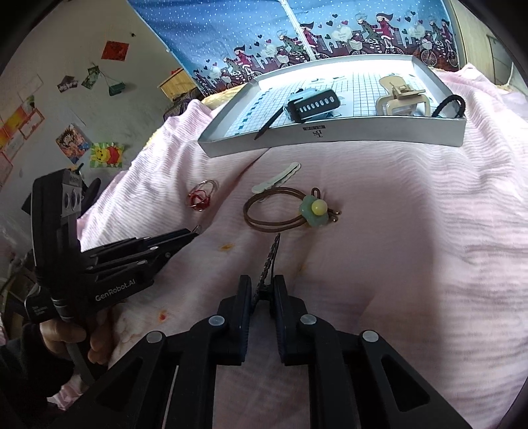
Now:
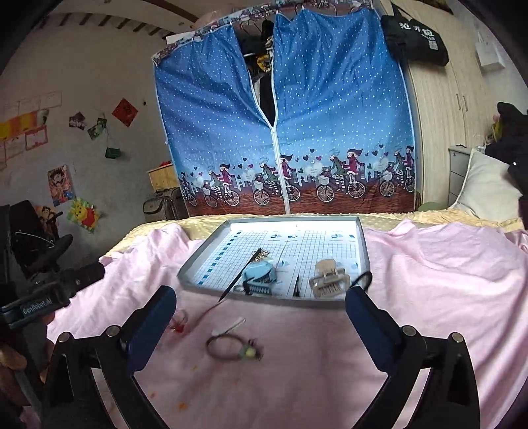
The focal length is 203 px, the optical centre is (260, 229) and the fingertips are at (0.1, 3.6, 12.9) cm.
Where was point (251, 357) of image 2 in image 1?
[321, 217]
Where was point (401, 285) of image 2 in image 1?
[496, 124]
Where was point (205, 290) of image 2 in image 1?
[237, 140]
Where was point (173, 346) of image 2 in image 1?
[199, 228]
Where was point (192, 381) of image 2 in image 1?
[228, 268]
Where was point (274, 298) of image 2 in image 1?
[337, 120]
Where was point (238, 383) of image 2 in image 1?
[306, 265]
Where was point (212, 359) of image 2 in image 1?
[258, 232]
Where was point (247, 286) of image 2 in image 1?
[295, 108]
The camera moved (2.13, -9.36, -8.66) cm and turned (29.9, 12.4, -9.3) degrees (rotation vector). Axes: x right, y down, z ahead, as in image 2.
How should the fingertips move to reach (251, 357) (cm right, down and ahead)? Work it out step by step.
In image 1: (321, 217)
Lens distortion: too large to triangulate
Depth by eye ≈ 22.4 cm
Right of the camera ≈ -1.2 cm
Down from the camera ≈ 16.5 cm
From the fingertips = (right, down, depth) - fingertips = (-1.2, 16.5, 22.4) - (0.1, 3.6, 12.9) = (-1.3, 12.9, 9.5) cm
Would the fingertips close on that exact spot? no
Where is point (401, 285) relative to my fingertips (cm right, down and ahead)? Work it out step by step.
In image 1: (496, 124)
Lens distortion: too large to triangulate
Depth by eye ≈ 24.6 cm
Right of the camera ≈ 21.4 cm
Down from the camera ≈ 8.5 cm
From the fingertips = (right, down, depth) - fingertips = (21.4, 8.5, 24.6) - (0.1, 3.6, 12.9) = (21.3, 4.9, 11.7) cm
Would the fingertips close on that exact spot? no
